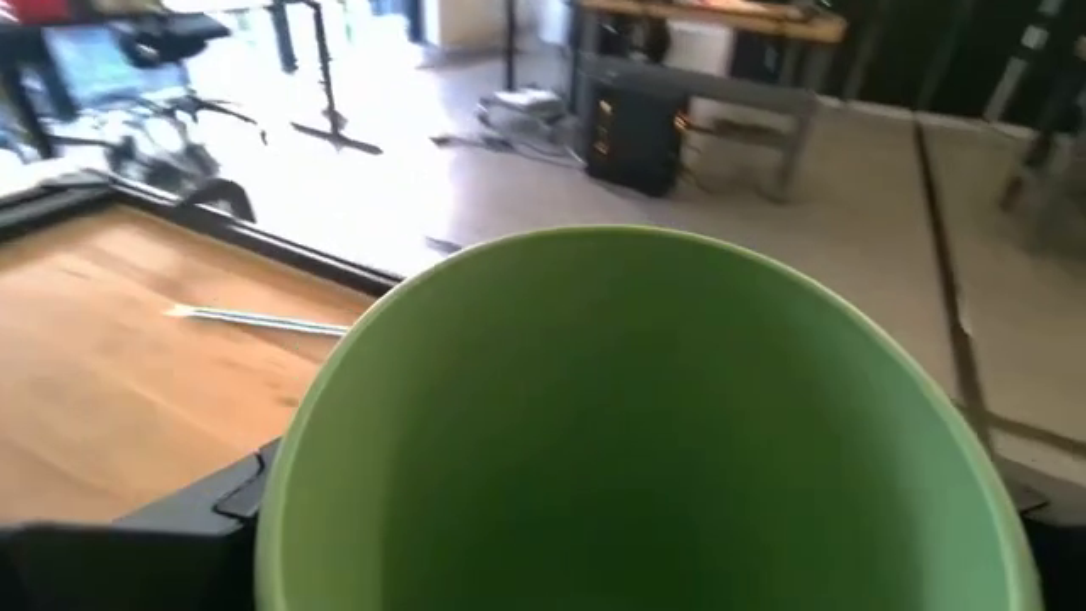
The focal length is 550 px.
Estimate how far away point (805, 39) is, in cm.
285.6
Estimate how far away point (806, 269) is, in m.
2.525
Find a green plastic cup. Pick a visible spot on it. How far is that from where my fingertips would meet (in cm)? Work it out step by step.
Where the fingertips would meet: pixel (606, 400), depth ≈ 10.9 cm
Green plastic cup: pixel (616, 426), depth ≈ 11.3 cm
Ahead = object depth − fingertip depth = 11.3 − 10.9 = 0.4 cm
Right of the fingertips ≈ 0.2 cm
Down from the fingertips ≈ 0.6 cm
Total distance = √(ahead² + right² + down²) = √(0.4² + 0.2² + 0.6²) = 0.7 cm
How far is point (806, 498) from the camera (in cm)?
9.4
